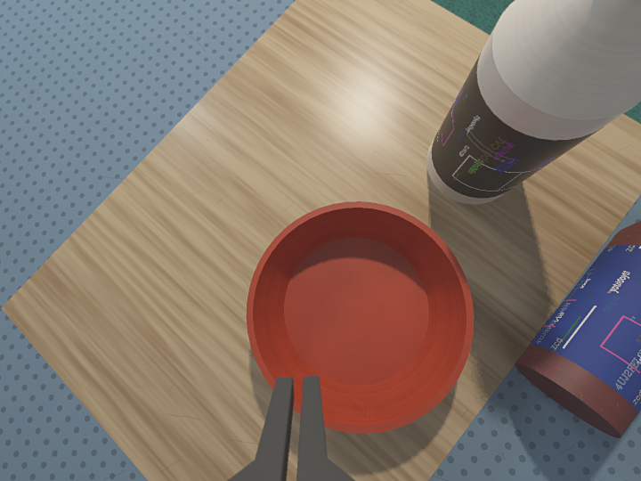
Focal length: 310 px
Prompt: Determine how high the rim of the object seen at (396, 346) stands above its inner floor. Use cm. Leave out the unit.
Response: 3.4

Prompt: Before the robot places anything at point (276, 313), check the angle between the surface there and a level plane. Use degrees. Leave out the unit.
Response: 65

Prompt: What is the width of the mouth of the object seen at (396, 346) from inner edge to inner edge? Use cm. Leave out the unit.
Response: 13.4

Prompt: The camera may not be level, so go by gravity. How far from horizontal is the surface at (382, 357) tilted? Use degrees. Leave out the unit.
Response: 0

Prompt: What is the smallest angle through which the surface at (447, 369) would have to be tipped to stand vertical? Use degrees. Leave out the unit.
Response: 18

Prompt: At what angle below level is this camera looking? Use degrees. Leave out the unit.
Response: 78

